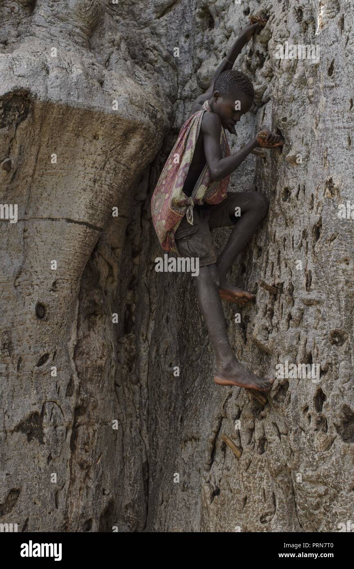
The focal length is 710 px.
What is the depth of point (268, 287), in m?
4.070
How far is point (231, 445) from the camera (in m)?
4.191
